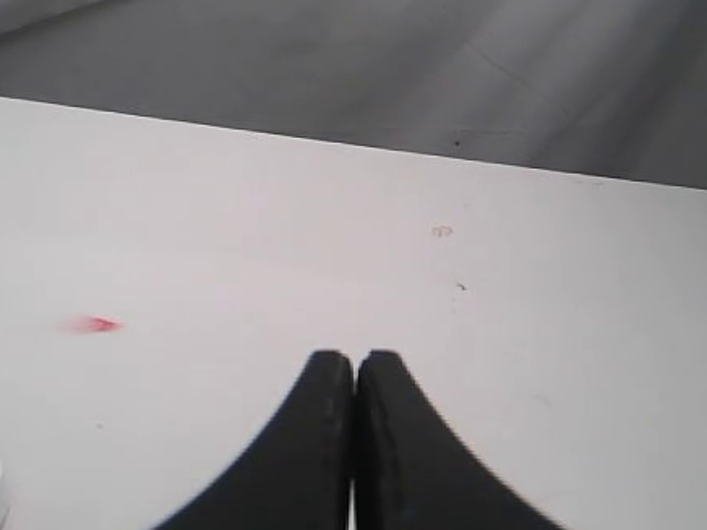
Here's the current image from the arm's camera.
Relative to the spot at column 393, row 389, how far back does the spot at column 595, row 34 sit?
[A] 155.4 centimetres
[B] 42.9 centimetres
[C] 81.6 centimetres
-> C
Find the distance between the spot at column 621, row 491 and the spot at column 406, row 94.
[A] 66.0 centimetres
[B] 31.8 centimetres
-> A
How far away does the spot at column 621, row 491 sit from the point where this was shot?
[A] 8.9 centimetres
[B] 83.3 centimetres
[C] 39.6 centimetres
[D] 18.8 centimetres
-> C
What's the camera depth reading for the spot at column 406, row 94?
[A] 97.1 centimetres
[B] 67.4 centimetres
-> A
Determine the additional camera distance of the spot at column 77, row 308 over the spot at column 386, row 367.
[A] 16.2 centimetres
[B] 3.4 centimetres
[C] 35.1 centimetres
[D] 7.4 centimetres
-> C
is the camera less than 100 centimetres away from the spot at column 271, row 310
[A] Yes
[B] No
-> A
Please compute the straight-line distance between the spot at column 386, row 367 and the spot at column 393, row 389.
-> 0.9 centimetres
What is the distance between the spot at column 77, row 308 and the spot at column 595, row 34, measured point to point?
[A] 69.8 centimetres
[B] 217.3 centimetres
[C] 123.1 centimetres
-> A
